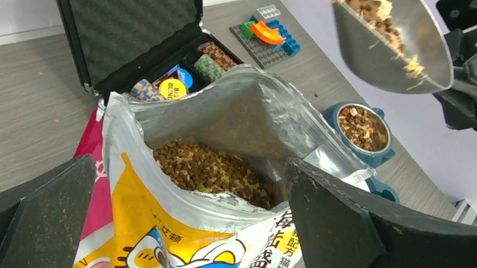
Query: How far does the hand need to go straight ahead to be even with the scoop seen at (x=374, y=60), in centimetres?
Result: 6.6 cm
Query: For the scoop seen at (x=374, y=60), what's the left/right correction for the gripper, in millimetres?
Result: 108 mm right
